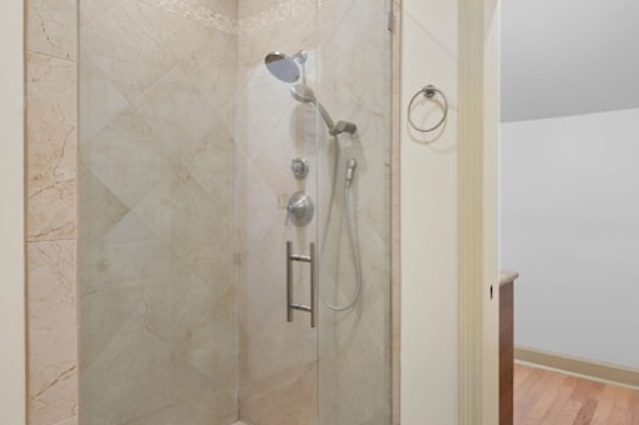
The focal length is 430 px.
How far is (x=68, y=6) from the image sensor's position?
2.69 ft

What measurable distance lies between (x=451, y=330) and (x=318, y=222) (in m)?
0.64

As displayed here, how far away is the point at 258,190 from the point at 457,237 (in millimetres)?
734

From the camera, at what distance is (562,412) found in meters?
2.58

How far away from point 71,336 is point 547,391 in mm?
2987

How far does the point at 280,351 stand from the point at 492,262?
2.85 feet

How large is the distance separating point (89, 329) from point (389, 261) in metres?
1.07

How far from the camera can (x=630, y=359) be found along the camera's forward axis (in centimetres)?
286

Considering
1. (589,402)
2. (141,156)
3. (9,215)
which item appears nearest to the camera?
(9,215)

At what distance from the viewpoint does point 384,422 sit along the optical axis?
1786mm

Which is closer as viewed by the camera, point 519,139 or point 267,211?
point 267,211

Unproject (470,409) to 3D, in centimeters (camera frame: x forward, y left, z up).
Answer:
(154, -54, -70)

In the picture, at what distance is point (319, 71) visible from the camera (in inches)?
61.4

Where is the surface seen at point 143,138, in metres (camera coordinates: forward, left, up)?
(1.26, 0.50, 0.21)

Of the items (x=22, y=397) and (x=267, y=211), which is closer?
(x=22, y=397)

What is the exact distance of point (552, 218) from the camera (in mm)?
3208

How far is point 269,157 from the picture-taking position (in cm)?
153

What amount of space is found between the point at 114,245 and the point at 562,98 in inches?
115

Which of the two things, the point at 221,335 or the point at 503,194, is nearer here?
the point at 221,335

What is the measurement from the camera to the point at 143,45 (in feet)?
4.05

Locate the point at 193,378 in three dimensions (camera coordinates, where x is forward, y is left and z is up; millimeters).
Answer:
(1528, 425, -564)

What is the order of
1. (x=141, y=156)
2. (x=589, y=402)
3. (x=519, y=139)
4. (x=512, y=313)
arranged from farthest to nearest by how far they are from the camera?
1. (x=519, y=139)
2. (x=589, y=402)
3. (x=512, y=313)
4. (x=141, y=156)

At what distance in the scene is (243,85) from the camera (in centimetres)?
146
